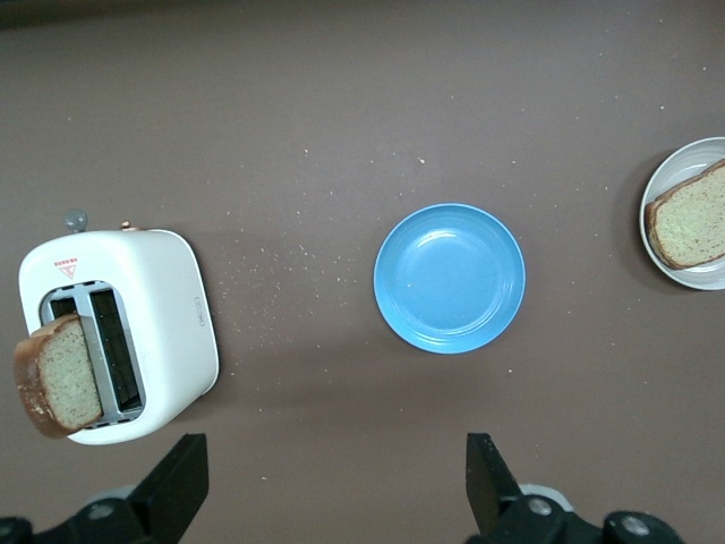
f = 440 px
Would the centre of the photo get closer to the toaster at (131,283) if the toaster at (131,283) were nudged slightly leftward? No.
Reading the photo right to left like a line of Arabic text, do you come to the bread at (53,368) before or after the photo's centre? After.
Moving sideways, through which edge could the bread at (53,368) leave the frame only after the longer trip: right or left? Right.
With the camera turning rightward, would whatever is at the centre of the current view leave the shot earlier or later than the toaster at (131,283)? Later.
